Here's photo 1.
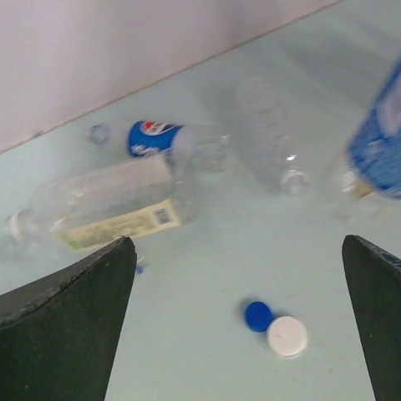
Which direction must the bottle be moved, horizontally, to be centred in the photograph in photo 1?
left
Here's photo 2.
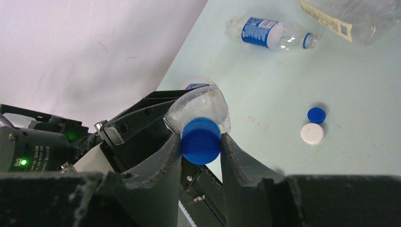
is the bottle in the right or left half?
right
